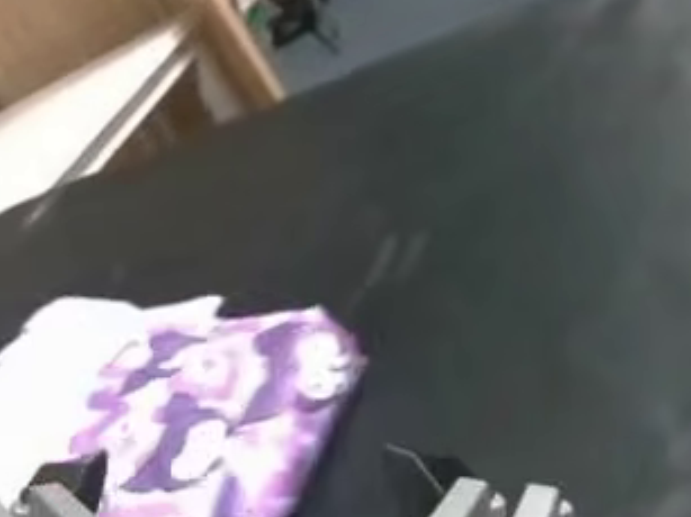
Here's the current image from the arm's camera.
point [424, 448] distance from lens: 0.271 m
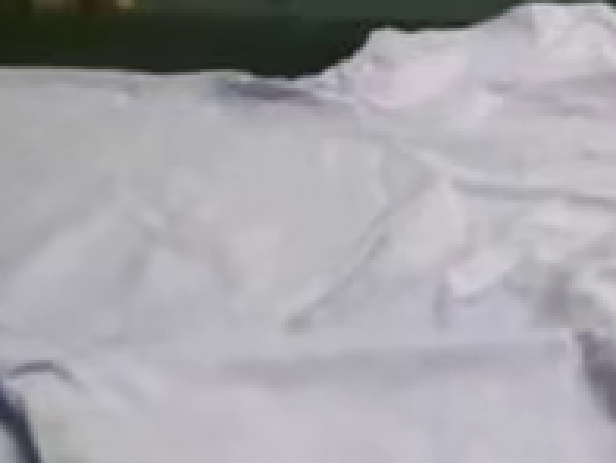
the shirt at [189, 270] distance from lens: 0.394 m
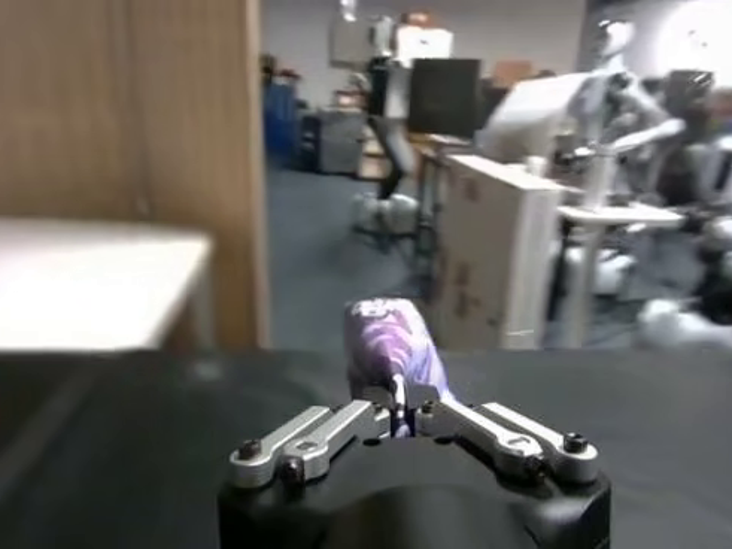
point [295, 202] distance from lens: 4.876 m
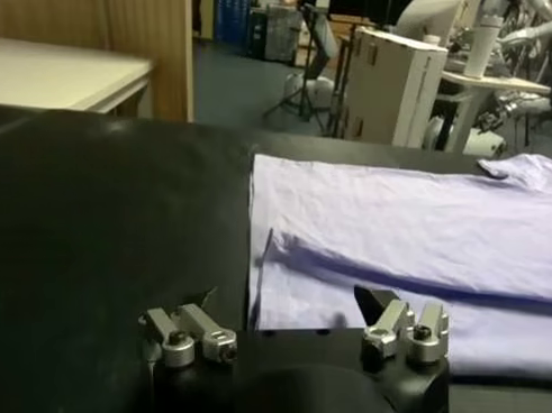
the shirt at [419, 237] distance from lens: 0.359 m
